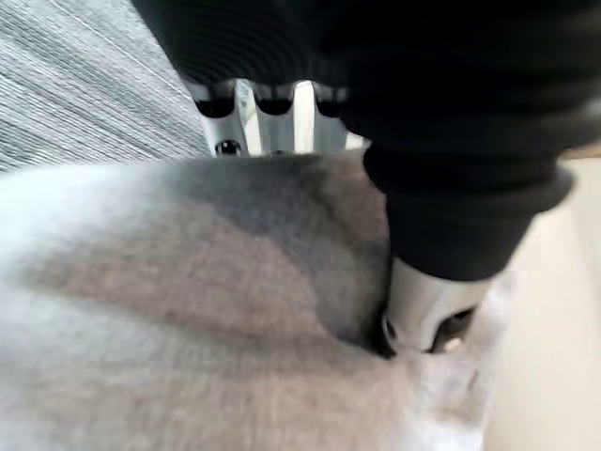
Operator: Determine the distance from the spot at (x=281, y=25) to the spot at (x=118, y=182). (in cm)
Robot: 6.8
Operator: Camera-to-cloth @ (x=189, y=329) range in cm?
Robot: 8.1
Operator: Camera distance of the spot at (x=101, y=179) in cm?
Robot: 8.9
